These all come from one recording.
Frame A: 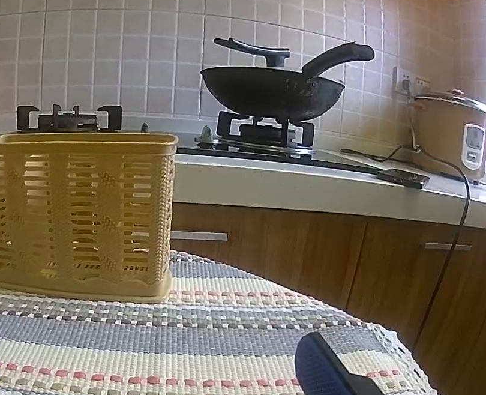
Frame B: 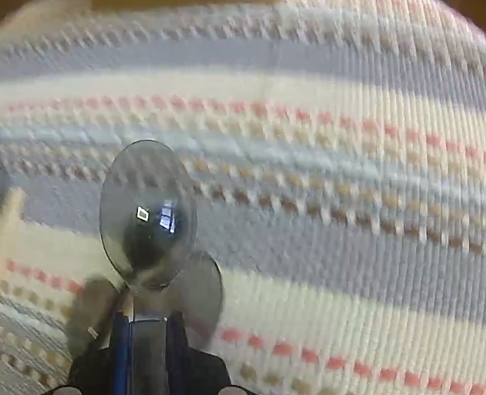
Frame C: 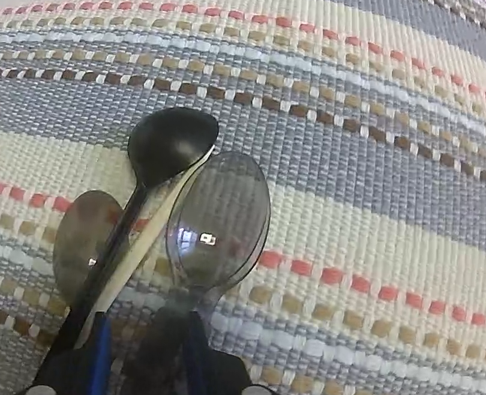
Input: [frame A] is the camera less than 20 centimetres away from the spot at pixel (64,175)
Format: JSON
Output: {"answer": false}
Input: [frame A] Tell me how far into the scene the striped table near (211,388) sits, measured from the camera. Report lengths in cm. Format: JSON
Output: {"answer_cm": 22.6}
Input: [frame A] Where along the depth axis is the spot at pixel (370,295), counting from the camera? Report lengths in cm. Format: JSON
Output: {"answer_cm": 60.1}
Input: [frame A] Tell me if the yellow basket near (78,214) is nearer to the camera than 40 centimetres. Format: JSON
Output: {"answer": true}
